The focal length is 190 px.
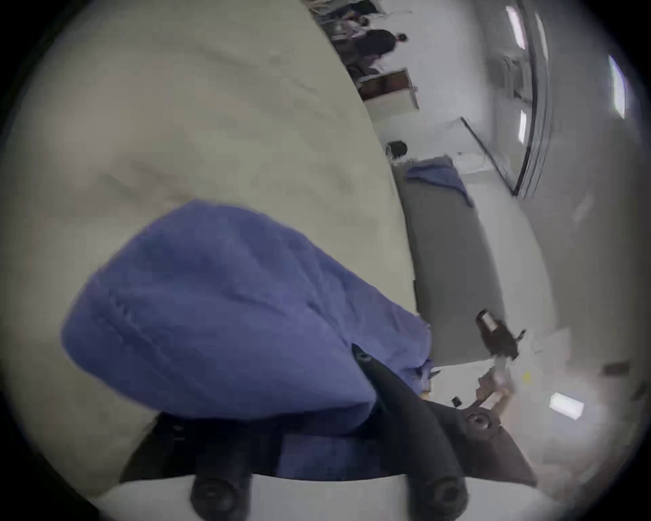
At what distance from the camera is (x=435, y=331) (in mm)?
851

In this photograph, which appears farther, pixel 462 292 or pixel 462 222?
pixel 462 222

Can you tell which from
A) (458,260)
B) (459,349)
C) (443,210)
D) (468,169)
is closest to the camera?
(459,349)

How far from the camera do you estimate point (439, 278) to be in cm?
94.3

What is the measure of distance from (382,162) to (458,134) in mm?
8113

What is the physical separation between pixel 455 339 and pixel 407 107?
7.660 m

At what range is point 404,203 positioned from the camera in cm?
123.6

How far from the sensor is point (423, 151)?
22.043ft

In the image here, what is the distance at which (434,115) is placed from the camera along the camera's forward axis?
16.755 ft

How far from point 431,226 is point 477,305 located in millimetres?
549

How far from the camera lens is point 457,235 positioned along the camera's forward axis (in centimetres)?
97.4

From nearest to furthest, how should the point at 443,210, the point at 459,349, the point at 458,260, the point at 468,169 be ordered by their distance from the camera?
the point at 459,349 < the point at 458,260 < the point at 443,210 < the point at 468,169

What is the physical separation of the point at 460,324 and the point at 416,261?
436 mm

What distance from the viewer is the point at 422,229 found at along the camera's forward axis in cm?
110.3

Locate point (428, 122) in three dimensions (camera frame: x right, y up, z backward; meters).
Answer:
(3.897, 5.282, -5.451)

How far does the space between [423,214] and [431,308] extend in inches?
23.84

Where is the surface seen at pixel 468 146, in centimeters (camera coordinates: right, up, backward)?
(607.7, 492.0, -580.6)

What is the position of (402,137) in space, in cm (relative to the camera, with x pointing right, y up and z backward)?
(306.5, 494.8, -630.6)

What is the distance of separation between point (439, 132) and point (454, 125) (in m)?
0.741

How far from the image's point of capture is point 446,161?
122.6cm

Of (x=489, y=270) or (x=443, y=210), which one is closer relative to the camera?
(x=489, y=270)

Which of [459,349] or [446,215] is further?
[446,215]

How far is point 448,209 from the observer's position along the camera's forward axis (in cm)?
106.2
